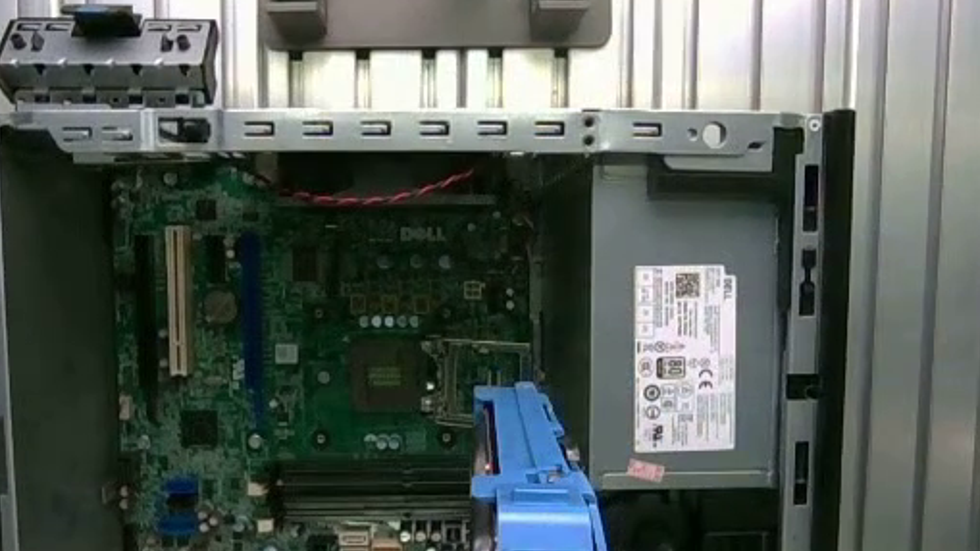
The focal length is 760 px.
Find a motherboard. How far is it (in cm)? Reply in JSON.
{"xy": [307, 345], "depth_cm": 44.7}
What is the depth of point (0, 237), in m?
0.291
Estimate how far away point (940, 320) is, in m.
0.479
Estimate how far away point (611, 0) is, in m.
0.455
